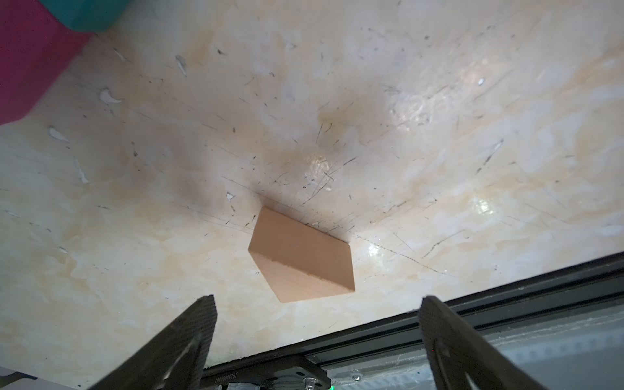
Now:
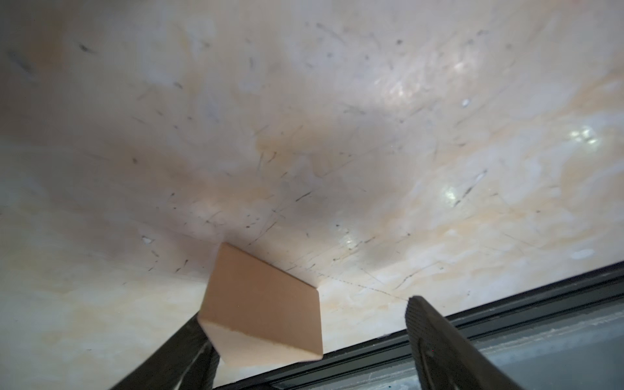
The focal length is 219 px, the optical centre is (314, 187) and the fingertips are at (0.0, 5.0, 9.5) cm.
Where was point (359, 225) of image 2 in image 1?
[392, 189]
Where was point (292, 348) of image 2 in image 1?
[325, 280]
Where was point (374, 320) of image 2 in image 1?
[404, 291]
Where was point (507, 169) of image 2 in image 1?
[522, 139]
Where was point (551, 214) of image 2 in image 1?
[570, 184]
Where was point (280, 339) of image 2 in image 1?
[314, 272]
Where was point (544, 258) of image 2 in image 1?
[570, 233]
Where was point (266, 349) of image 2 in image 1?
[304, 281]
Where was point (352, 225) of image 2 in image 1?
[387, 188]
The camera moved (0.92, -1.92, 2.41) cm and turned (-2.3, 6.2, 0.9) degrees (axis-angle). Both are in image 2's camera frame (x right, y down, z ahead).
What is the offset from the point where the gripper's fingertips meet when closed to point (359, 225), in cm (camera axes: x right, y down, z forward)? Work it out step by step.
Match in image 1: (392, 189)
Lens distortion: small
Corrected for the turn = (392, 189) rotated by (2.3, -6.2, -0.9) degrees = (366, 179)
Parallax in y = 179 - 225 = -46 px
Pixels from centre = 179 - 187 = -8 px
Depth = (focal length * move down - pixels from centre * move ahead) / parallax = (219 * (-1.92) - (-8) * 2.41) / (-46) = (-420.48 - (-19.28)) / (-46) = -401.2 / (-46) = 8.7 cm
Right of the camera = (x - centre x) * depth / focal length = (359 - 314) * 8.7 / 219 = 1.8 cm
Down from the camera = (y - centre y) * depth / focal length = (225 - 187) * 8.7 / 219 = 1.5 cm
From the fingertips = (right, down, depth) - fingertips = (1.8, 1.5, 8.7) - (0.0, 5.0, 9.5) = (1.8, -3.5, -0.8) cm
Between the fingers? no
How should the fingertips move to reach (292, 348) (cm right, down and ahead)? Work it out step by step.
Match in image 1: (325, 280)
Lens distortion: small
Corrected for the turn = (325, 280) rotated by (2.3, -6.2, -0.9) degrees = (303, 270)
Parallax in y = 270 - 348 = -78 px
Pixels from centre = 270 - 187 = 83 px
Depth = (focal length * move down - pixels from centre * move ahead) / parallax = (219 * (-1.92) - 83 * 2.41) / (-78) = (-420.48 - 200.03) / (-78) = -620.51 / (-78) = 8.0 cm
Right of the camera ≈ -0.8 cm
Down from the camera ≈ 5.5 cm
From the fingertips = (right, down, depth) - fingertips = (-0.8, 5.5, 8.0) - (0.0, 5.0, 9.5) = (-0.8, 0.5, -1.5) cm
Between the fingers? yes
